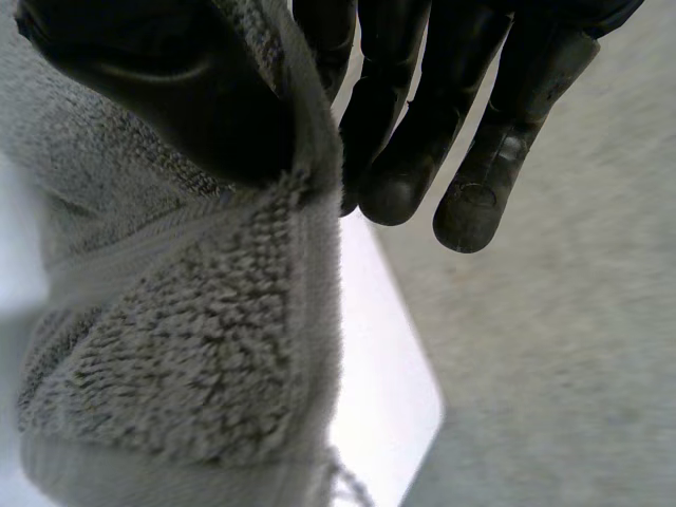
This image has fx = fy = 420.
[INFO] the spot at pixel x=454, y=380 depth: 61.4 centimeters
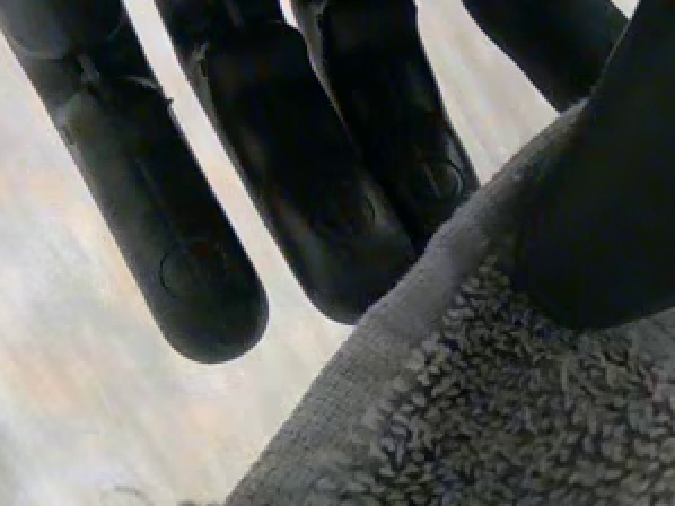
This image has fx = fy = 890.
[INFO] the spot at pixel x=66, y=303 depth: 68.7 centimeters
